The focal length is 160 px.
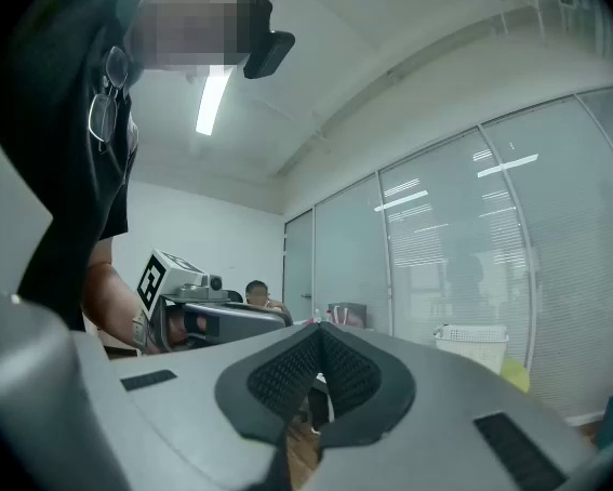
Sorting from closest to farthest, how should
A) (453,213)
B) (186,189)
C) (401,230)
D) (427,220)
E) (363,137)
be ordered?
(453,213), (427,220), (401,230), (363,137), (186,189)

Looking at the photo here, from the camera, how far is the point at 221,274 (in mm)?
2423

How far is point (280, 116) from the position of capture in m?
2.06

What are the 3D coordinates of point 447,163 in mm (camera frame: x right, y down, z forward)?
(1197, -700, 1022)

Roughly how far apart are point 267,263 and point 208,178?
1.84 meters

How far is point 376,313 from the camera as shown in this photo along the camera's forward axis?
1388 mm

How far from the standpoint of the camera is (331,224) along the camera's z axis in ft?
6.84

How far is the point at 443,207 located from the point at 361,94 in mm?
1984

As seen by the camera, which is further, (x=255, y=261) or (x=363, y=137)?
(x=255, y=261)

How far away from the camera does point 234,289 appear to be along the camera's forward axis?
247.7cm

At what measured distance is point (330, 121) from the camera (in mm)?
2215

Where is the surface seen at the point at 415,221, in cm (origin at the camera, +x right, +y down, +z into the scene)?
(94.1, -20.7, 122.9)

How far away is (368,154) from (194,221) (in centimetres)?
271.5

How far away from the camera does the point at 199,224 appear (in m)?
2.39

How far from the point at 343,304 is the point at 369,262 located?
0.52 meters

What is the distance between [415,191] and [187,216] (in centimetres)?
307.3

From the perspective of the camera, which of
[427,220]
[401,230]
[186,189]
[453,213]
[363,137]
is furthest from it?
[186,189]

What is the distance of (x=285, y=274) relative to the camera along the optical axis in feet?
9.34

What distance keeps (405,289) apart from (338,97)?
235.5cm

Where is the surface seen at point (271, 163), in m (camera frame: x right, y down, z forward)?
(-0.687, -1.574, 2.941)

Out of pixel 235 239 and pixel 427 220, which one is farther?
pixel 235 239

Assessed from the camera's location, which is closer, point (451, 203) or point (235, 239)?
point (451, 203)

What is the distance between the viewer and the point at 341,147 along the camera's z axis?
2.14 m
